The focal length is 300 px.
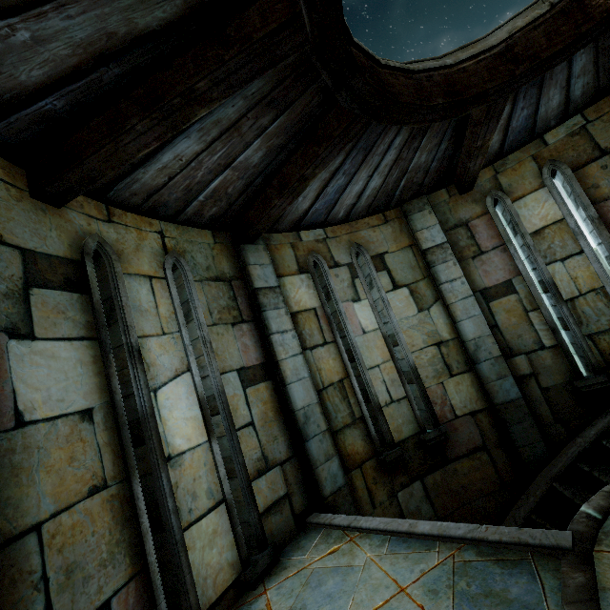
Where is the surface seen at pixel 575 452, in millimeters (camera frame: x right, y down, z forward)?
(4129, 2250, 4660)

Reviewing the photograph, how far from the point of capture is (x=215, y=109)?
268cm

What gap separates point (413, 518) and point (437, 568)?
2.58m

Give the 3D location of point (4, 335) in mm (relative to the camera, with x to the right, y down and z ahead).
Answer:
(-1961, 202, 1989)

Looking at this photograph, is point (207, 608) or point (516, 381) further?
point (516, 381)

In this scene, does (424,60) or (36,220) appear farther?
(424,60)

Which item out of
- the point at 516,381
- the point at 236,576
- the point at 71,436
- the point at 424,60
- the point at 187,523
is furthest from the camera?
the point at 516,381

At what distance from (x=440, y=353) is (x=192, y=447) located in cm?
433

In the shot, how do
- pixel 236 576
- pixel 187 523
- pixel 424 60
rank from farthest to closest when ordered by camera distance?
pixel 424 60 → pixel 236 576 → pixel 187 523

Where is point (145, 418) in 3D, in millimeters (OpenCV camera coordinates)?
(-1440, 1028, 2752)

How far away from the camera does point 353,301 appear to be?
18.0ft

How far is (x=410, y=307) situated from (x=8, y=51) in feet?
18.2

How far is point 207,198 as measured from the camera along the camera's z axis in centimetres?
380

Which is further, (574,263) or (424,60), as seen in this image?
(574,263)

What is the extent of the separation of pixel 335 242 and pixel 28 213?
14.3 feet

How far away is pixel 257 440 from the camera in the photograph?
3727mm

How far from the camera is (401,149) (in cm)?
421

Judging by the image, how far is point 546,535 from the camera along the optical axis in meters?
2.24

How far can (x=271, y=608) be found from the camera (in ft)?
8.53

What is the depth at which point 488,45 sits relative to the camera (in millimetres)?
3207

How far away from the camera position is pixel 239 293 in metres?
4.44

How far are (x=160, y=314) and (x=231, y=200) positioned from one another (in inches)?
67.6

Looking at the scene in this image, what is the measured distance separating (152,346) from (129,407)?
61 cm
